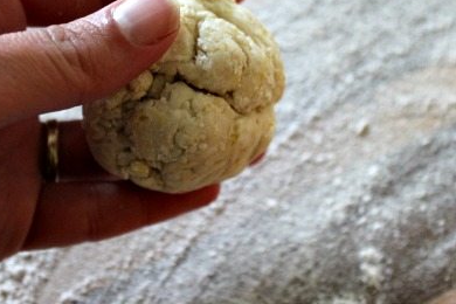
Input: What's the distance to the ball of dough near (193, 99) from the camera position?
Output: approximately 25.8 centimetres
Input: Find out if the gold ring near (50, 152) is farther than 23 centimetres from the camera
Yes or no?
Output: yes
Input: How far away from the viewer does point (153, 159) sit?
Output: approximately 26.2 centimetres
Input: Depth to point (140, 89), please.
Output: approximately 25.7 centimetres
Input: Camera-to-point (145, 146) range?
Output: approximately 26.0 centimetres
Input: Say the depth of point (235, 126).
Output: approximately 26.4 centimetres
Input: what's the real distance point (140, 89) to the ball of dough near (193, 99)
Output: approximately 1.3 centimetres
